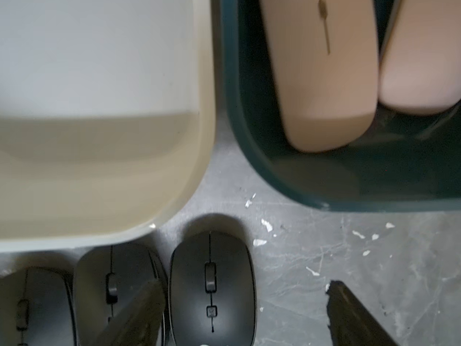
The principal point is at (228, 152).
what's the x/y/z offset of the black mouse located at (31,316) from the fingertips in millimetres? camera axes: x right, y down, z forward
[-129, 44, 58]
